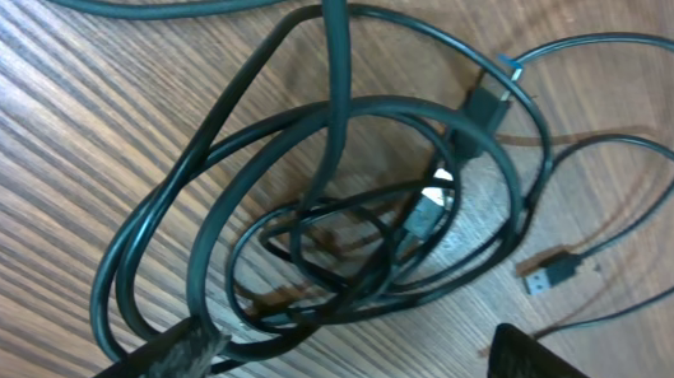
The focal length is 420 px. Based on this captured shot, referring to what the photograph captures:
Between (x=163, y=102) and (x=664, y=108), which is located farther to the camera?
(x=664, y=108)

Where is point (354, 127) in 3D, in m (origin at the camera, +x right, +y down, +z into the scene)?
(0.007, -0.023, 0.157)

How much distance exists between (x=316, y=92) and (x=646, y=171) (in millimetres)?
181

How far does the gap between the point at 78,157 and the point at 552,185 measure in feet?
0.65

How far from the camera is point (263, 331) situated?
0.614ft

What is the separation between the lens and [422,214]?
170 millimetres

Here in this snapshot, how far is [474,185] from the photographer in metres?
0.18

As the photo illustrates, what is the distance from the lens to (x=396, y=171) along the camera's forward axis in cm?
17.0

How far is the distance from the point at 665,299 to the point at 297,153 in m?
0.28

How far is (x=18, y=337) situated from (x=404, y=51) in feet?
0.60

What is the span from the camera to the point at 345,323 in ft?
0.64

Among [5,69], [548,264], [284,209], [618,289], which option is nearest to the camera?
[5,69]

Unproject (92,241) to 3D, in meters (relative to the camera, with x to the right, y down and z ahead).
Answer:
(-0.089, 0.019, 0.153)

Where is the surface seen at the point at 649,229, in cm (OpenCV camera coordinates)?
(18.2, 2.4, 23.1)

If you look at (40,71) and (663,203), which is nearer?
(40,71)

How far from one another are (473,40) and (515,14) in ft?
0.06

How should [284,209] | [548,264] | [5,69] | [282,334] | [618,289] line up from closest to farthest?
[5,69] → [284,209] → [282,334] → [548,264] → [618,289]

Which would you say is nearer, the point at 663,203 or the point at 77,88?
the point at 77,88

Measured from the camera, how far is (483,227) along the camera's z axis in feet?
0.65

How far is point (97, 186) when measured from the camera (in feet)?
0.47

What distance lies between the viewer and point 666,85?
0.18 metres

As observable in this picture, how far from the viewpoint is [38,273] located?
6.03 inches

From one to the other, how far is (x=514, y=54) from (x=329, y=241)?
0.11 metres
